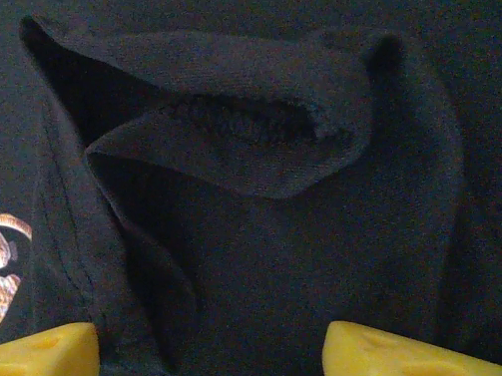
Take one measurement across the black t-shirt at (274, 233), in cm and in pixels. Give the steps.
Physical size ≈ 10.7 cm
Edges: (32, 225), (474, 240)
Size in pixels = √((474 - 32)² + (240 - 225)²) = 442 px
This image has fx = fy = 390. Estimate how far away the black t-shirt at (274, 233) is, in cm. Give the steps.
Depth = focal length × physical size / size in pixels = 390 × 10.7 / 442 = 9.4 cm
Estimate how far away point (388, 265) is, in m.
0.088
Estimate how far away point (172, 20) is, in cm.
10.3
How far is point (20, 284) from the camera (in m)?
0.142
